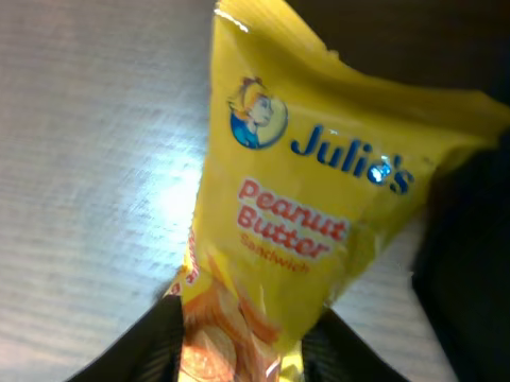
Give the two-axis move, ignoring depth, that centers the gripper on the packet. right by 2.0cm, up by 5.1cm
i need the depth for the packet about 6.8cm
